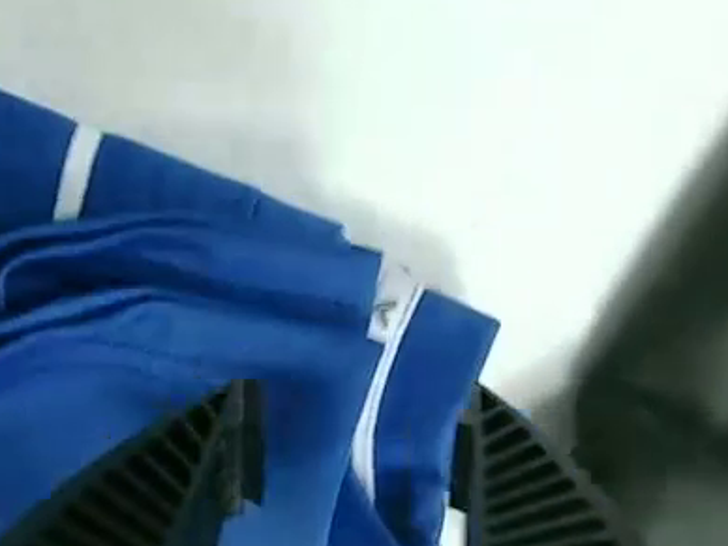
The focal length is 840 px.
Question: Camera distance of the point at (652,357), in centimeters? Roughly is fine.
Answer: 19 centimeters

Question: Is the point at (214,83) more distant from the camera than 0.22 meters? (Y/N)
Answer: N

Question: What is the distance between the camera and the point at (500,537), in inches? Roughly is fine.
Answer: 4 inches

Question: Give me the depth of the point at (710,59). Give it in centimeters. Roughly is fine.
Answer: 19 centimeters

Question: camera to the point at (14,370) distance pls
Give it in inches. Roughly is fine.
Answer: 6 inches

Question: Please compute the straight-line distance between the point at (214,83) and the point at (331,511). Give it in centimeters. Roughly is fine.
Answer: 9 centimeters

